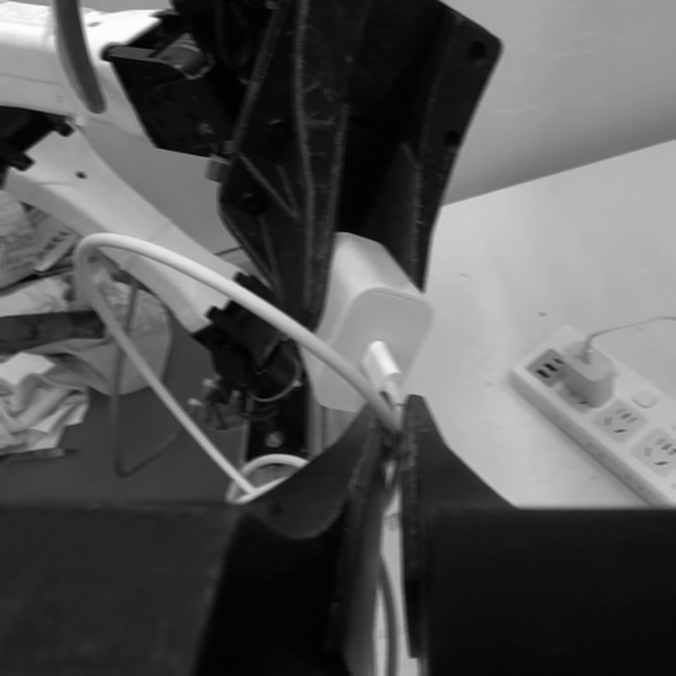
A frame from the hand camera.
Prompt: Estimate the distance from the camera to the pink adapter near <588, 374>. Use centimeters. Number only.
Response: 46.0

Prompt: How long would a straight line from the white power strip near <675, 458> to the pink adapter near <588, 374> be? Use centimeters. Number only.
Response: 9.4

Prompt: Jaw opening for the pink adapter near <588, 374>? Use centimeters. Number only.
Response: 5.2

